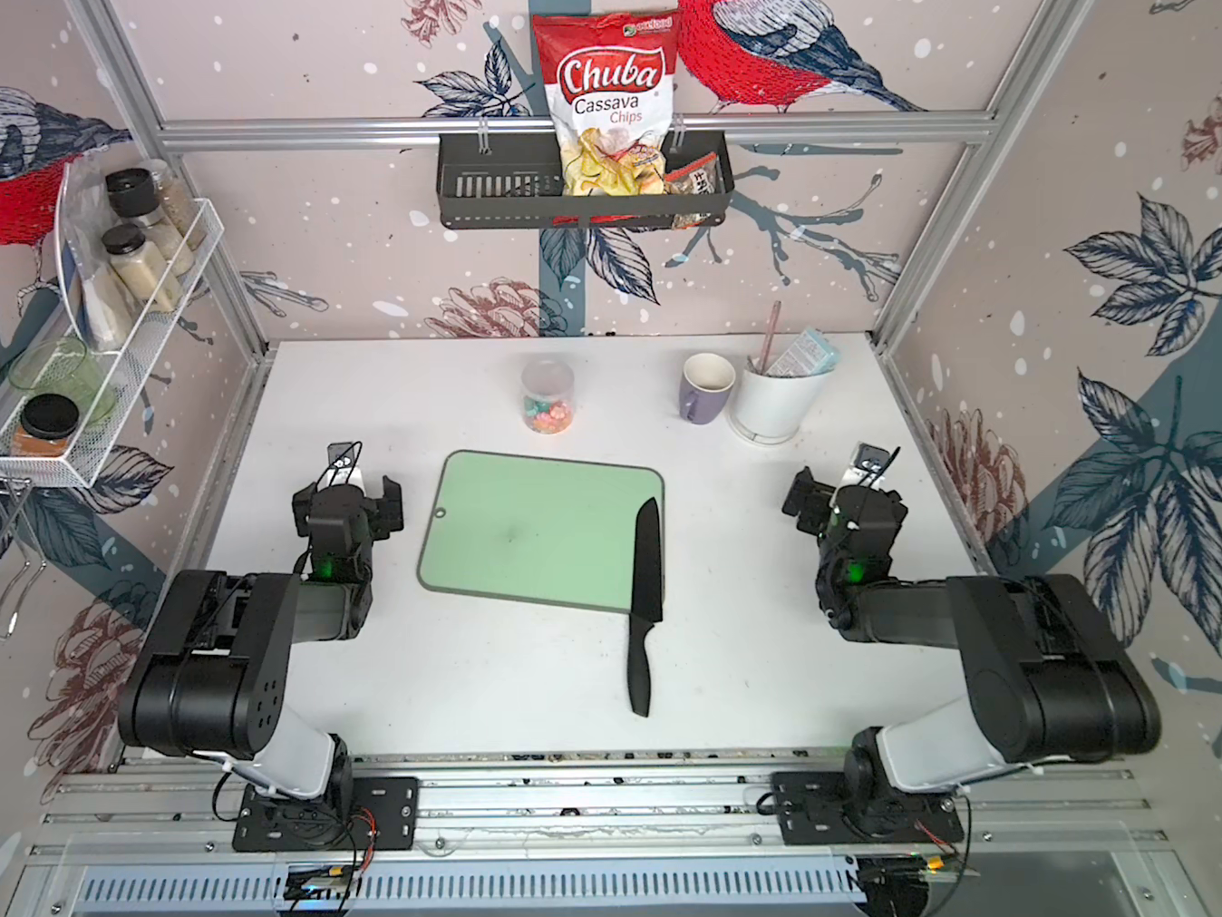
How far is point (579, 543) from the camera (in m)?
0.960
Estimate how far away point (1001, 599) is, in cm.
49.3
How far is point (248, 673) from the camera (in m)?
0.459
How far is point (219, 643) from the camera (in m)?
0.517
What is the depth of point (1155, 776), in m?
0.765
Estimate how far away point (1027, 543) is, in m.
0.923
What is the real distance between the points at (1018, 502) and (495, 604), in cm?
75.5
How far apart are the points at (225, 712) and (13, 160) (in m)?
0.661
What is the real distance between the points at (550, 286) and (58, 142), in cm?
73.3
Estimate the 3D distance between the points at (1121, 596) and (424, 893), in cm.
86.3
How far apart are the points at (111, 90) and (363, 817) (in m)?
0.960
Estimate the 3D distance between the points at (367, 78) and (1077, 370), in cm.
100.4
